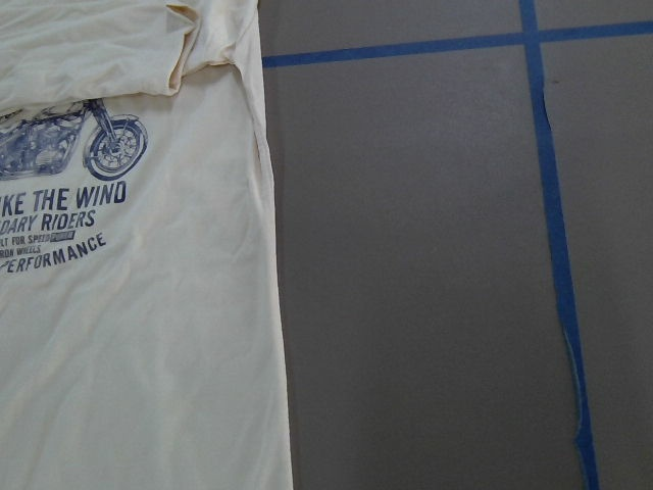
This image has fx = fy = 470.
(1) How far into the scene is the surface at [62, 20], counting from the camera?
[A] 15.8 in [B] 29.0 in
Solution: A
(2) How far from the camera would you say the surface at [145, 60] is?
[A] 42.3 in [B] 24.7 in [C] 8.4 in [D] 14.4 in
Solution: D
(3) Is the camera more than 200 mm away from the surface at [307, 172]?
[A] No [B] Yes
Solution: B
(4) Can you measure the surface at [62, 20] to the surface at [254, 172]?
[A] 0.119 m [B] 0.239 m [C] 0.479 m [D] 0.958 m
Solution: B
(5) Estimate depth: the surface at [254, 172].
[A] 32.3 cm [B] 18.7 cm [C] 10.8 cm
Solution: A
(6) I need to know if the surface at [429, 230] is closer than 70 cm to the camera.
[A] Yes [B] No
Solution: A
